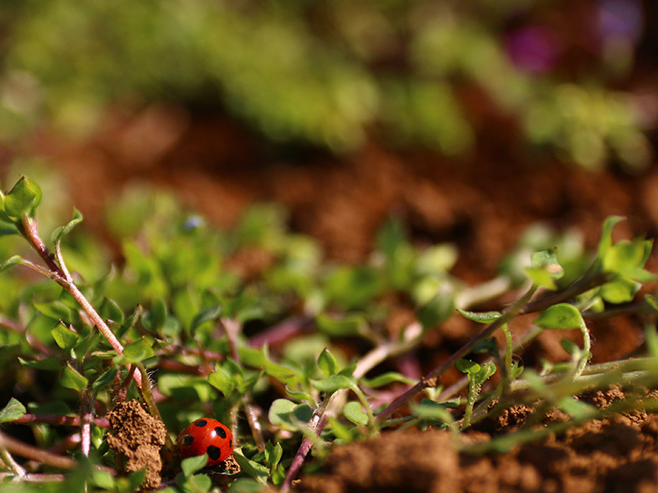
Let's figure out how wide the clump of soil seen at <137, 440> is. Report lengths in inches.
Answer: 0.3 inches.
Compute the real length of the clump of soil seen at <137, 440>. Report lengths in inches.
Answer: 0.5 inches.
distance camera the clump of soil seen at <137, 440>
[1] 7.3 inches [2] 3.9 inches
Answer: [2]
